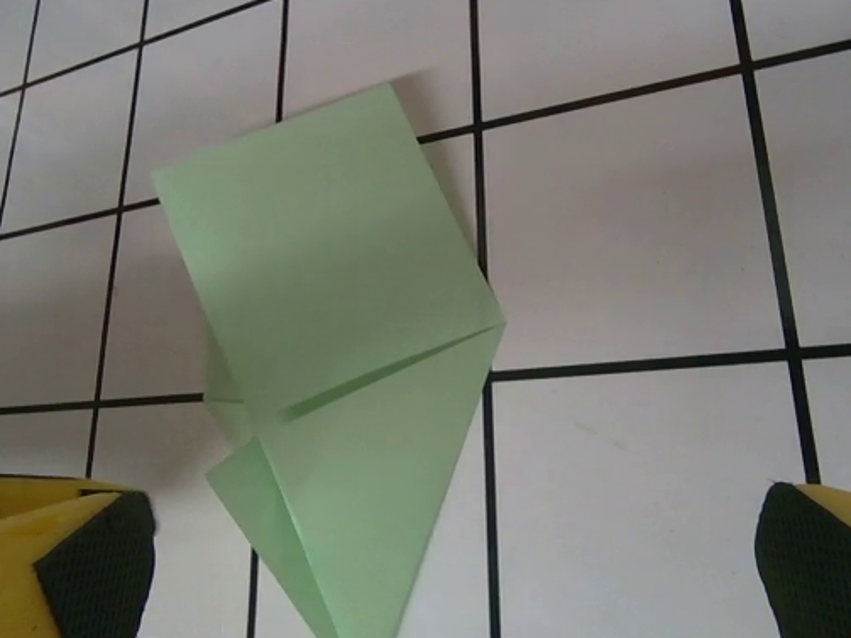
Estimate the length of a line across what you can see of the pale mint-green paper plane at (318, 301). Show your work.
True span ≈ 16.7 cm
Opposite edges: (256, 134), (419, 568)
Apparent span = sqrt((419 - 256)^2 + (568 - 134)^2) = 464 px
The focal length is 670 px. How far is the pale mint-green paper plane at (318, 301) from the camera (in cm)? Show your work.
Distance from the camera = focal length * true span / apparent span = 670 * 16.7 / 464 = 24.1 cm
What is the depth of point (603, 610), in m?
0.207
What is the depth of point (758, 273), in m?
0.212
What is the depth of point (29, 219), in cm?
37.6
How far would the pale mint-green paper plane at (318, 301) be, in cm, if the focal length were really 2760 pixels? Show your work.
Distance from the camera = focal length * true span / apparent span = 2760 * 16.7 / 464 = 99.3 cm
